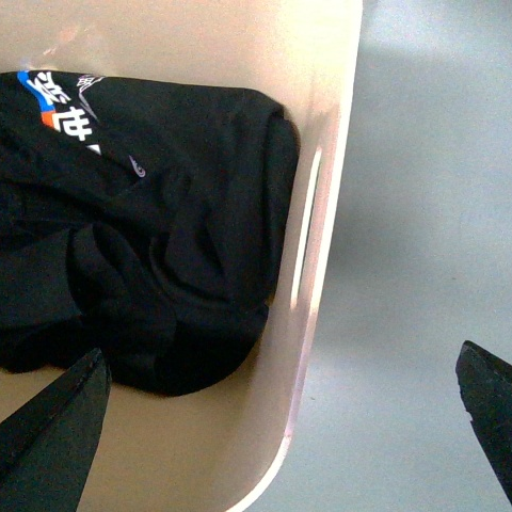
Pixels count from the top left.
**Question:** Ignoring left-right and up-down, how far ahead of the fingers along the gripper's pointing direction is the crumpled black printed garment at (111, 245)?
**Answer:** 21.4 cm.

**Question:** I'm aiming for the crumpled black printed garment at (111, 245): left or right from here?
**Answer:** Left.

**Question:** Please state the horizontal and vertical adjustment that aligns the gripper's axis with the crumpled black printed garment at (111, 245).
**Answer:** 10.7 cm left / 8.4 cm down.

